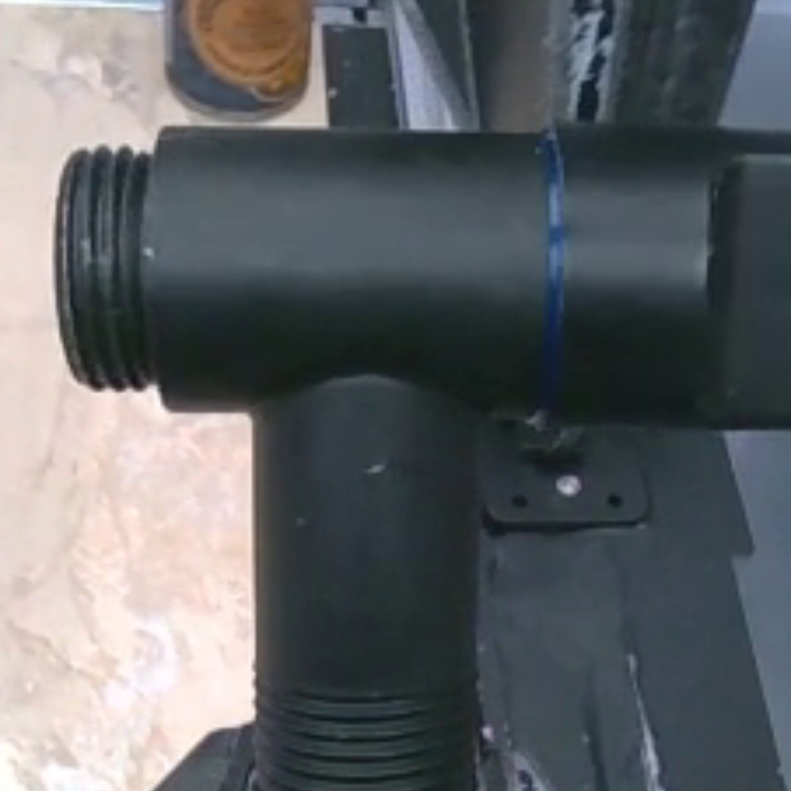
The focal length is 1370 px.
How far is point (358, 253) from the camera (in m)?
0.107
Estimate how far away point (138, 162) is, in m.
0.108
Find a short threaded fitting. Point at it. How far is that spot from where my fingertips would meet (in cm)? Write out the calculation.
Where the fingertips would meet: at (370, 768), depth ≈ 14.8 cm
Short threaded fitting: at (99, 190), depth ≈ 10.7 cm
Ahead = object depth − fingertip depth = 10.7 − 14.8 = -4.1 cm
Right of the fingertips ≈ -1.9 cm
Down from the fingertips ≈ -5.2 cm
Total distance = √(ahead² + right² + down²) = √((-4.1)² + (-1.9)² + (-5.2)²) = 6.9 cm
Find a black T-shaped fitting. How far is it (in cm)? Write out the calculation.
Position in the image: (589, 271)
Edges: (452, 397), (462, 135)
Size in pixels = √((462 − 452)² + (397 − 135)²) = 262 px
Actual size ≈ 2.1 cm
Distance = focal length × actual size ÷ size in pixels = 1370 × 2.1 ÷ 262 = 11.0 cm
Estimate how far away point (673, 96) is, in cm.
12.6
